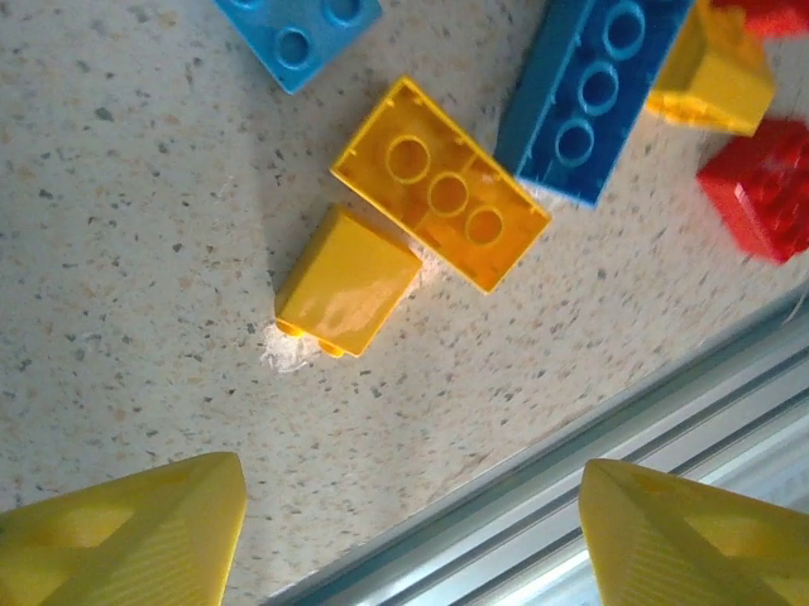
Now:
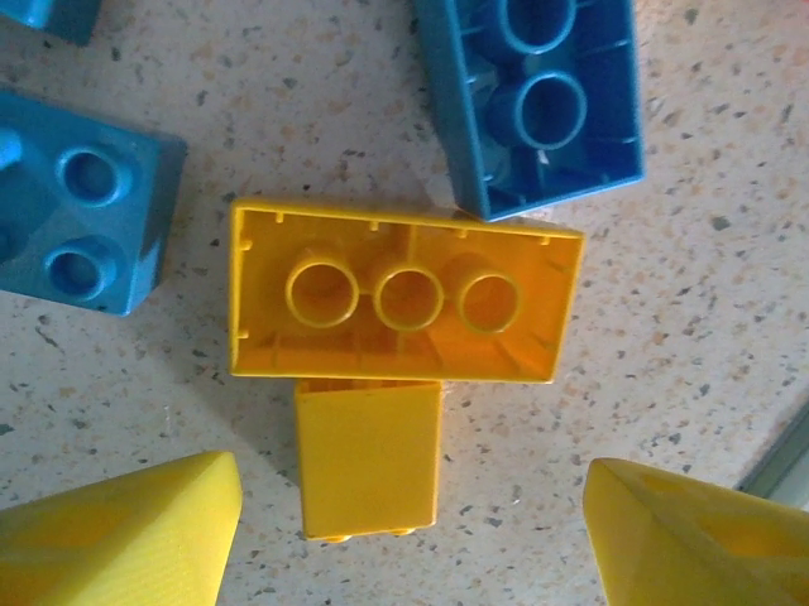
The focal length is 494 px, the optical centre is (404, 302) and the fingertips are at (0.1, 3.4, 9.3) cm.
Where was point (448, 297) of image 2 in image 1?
[466, 208]
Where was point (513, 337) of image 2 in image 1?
[481, 257]
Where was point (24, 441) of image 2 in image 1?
[113, 134]
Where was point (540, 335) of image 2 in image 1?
[494, 265]
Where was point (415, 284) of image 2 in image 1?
[453, 189]
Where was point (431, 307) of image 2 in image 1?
[456, 207]
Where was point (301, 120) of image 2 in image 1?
[437, 58]
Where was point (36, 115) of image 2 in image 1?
out of view
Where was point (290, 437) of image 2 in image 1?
[294, 249]
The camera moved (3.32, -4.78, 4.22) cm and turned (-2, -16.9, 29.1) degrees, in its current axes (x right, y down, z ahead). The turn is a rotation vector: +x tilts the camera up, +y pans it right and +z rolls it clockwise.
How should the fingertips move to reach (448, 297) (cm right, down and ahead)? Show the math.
Same point in image 1: (466, 208)
Lens distortion: small
With the camera's turn undone = (466, 208) rotated by (2, 16.9, -29.1) degrees = (554, 126)
Shift in y = 126 − 297 = -171 px
Pixels from centre = 126 − 302 = -176 px
Depth = (focal length × move down − pixels from centre × move ahead) / shift = (494 × (-4.78) − (-176) × 4.22) / (-171) = (-2361.32 − (-742.72)) / (-171) = -1618.6 / (-171) = 9.5 cm
Right of the camera = (x − centre x) × depth / focal length = (448 − 404) × 9.5 / 494 = 0.8 cm
Down from the camera = (y − centre y) × depth / focal length = (297 − 302) × 9.5 / 494 = -0.1 cm
From the fingertips = (right, down, depth) − fingertips = (0.8, -0.1, 9.5) − (0.1, 3.4, 9.3) = (0.7, -3.5, 0.2) cm
Between the fingers? no
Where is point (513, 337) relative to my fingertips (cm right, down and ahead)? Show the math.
Same point in image 1: (481, 257)
Lens distortion: small
With the camera's turn undone = (481, 257) rotated by (2, 16.9, -29.1) degrees = (596, 162)
Shift in y = 162 − 337 = -175 px
Pixels from centre = 162 − 302 = -140 px
Depth = (focal length × move down − pixels from centre × move ahead) / shift = (494 × (-4.78) − (-140) × 4.22) / (-175) = (-2361.32 − (-590.8)) / (-175) = -1770.52 / (-175) = 10.1 cm
Right of the camera = (x − centre x) × depth / focal length = (513 − 404) × 10.1 / 494 = 2.2 cm
Down from the camera = (y − centre y) × depth / focal length = (337 − 302) × 10.1 / 494 = 0.7 cm
From the fingertips = (right, down, depth) − fingertips = (2.2, 0.7, 10.1) − (0.1, 3.4, 9.3) = (2.1, -2.7, 0.8) cm
Between the fingers? no
